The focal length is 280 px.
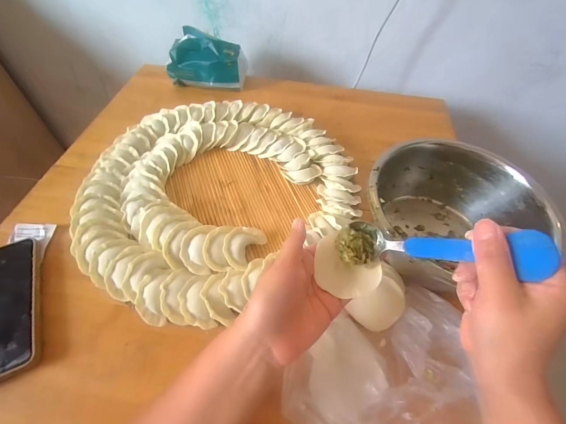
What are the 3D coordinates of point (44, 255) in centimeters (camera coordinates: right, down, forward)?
(-30.6, 5.6, 36.5)

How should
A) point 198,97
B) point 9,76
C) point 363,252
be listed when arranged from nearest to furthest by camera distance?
point 363,252, point 198,97, point 9,76

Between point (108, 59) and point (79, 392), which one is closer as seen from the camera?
point (79, 392)

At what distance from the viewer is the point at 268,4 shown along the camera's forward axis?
64.5cm

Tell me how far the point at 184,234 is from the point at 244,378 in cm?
19.9

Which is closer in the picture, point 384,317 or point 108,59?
point 384,317

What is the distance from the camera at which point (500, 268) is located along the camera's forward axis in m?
0.197

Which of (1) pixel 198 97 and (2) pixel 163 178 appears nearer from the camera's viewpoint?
(2) pixel 163 178

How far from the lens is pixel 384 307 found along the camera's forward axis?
12.99 inches

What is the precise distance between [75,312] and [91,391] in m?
0.092

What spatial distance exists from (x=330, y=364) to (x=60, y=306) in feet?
1.034

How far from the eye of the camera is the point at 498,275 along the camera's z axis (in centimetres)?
19.7

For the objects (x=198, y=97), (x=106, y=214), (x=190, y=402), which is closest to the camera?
(x=190, y=402)

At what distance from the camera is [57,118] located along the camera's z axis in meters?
1.036

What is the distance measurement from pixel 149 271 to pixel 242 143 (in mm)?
251

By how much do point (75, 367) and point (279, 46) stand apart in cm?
73.3

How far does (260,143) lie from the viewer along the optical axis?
0.473 metres

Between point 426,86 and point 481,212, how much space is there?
448mm

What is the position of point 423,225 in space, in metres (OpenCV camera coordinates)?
(0.209, 0.020, 0.423)

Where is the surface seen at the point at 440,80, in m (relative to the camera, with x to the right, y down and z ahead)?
(0.401, -0.335, 0.721)

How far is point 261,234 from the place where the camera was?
377mm

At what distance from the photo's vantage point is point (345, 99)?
61.7 centimetres

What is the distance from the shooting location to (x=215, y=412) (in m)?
0.212
